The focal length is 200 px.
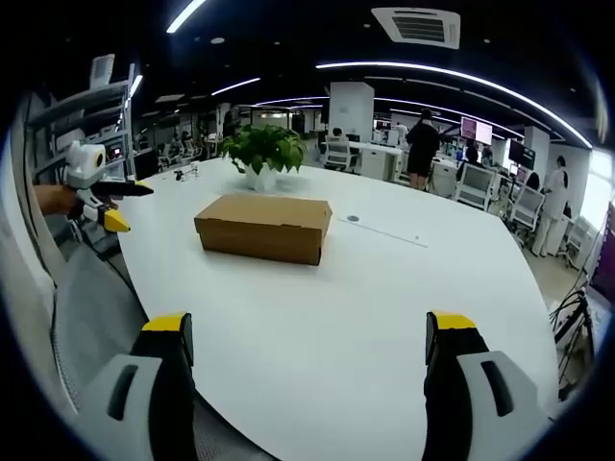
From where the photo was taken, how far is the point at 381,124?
5342mm

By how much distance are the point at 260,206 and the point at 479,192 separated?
270.6 cm

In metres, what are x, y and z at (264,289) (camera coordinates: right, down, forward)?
(-0.081, 0.117, 0.361)

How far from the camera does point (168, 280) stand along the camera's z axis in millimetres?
353

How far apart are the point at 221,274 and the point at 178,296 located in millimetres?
107

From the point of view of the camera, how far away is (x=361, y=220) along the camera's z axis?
62.8 cm

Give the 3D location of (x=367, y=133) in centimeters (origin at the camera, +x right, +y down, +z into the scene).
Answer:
(170.3, -270.4, 520.0)

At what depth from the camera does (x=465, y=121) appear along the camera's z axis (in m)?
2.09

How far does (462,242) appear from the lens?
1.691 ft

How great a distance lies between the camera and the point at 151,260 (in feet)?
1.32

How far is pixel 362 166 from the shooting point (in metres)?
3.18

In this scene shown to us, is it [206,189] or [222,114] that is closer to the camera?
[206,189]

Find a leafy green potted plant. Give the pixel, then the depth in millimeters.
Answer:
(261, 154), 756 millimeters

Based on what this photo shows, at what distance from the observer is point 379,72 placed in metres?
3.75

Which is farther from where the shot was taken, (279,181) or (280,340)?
(279,181)

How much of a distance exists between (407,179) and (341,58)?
3046mm

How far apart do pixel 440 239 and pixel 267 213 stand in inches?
20.11

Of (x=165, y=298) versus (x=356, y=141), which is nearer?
(x=165, y=298)
